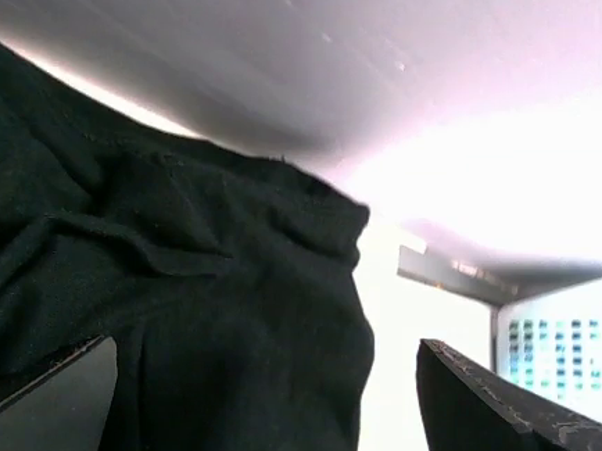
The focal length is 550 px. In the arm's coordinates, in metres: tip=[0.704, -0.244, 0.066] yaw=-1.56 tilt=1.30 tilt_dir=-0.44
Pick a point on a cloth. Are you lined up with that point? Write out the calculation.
Cloth: pixel (24, 224)
Going straight down, the gripper lands at: (166, 352)
Error right in the picture ≈ -0.048 m
Error up in the picture ≈ 0.030 m
Picture right, in the arm's axes = (cos(yaw), sin(yaw)) = (cos(-1.56), sin(-1.56)) = (0.011, -1.000)
Picture up, in the arm's axes = (-sin(yaw), cos(yaw)) = (1.000, 0.011)
Move = error right × picture right + error up × picture up = -0.048 × (0.011, -1.000) + 0.030 × (1.000, 0.011) = (0.029, 0.048) m
Goal = tip + move = (0.704, -0.244) + (0.029, 0.048) = (0.733, -0.196) m
Length of the move = √(0.029² + 0.048²) = 0.056 m
Lined up (within 0.02 m)? 0.056 ≥ 0.02, so no
